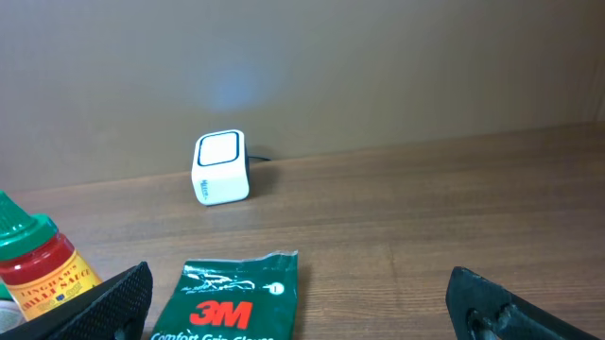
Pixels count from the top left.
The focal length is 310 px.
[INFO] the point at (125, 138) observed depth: 64.1cm
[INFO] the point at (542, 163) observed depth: 47.6cm
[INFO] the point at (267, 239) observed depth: 41.3cm
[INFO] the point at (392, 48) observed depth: 53.7cm
